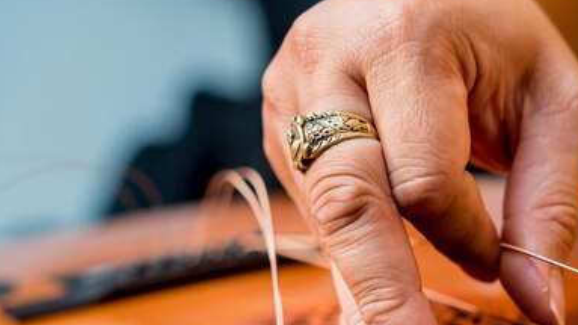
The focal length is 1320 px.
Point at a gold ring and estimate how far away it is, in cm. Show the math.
Pixel: (323, 133)
Edges: (289, 147), (367, 120)
Apparent size = √((367 - 289)² + (147 - 120)²) = 83 px
Actual size ≈ 2.3 cm
Depth = focal length · actual size / apparent size = 1320 · 2.3 / 83 = 36.6 cm
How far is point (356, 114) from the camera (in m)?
0.372
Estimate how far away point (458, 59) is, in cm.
38.3
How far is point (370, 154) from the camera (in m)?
0.360
